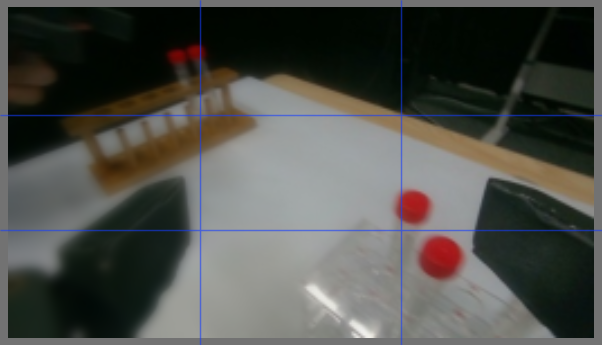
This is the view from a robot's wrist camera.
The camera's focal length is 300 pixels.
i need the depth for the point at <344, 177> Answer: 0.399 m.
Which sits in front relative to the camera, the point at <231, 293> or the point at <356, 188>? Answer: The point at <231, 293>.
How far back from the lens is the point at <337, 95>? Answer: 0.636 m.
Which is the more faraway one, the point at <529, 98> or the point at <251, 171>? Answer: The point at <529, 98>.
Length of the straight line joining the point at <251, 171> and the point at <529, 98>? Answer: 2.016 m.
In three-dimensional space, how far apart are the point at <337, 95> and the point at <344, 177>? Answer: 0.291 m.
